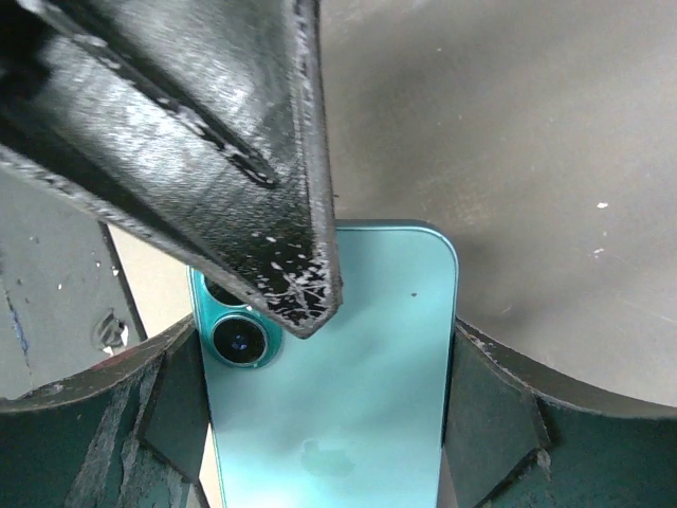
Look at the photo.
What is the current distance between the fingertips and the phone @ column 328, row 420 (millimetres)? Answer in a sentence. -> It measures 41 mm.
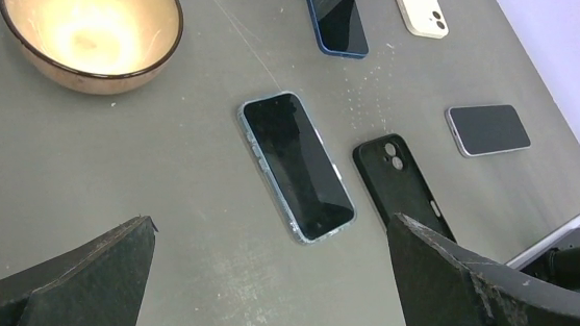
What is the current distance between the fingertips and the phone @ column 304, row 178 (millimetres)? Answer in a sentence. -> It measures 248 mm.
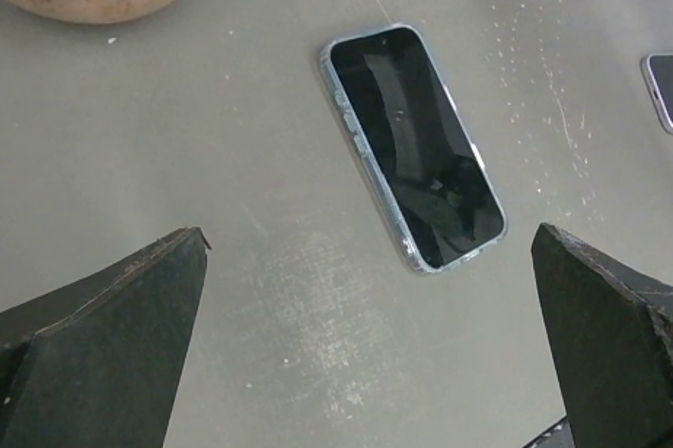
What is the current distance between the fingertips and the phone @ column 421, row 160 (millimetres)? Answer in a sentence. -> It measures 197 mm.
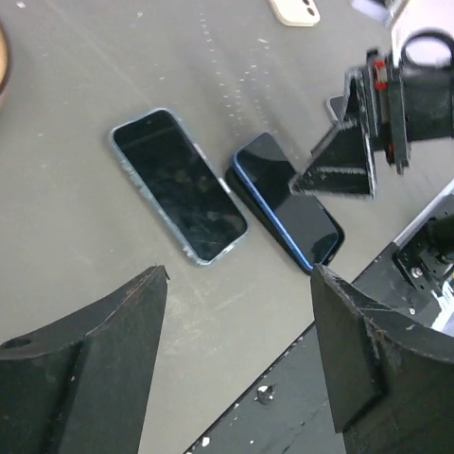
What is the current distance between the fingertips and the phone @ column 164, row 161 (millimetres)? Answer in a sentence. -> It measures 220 mm.
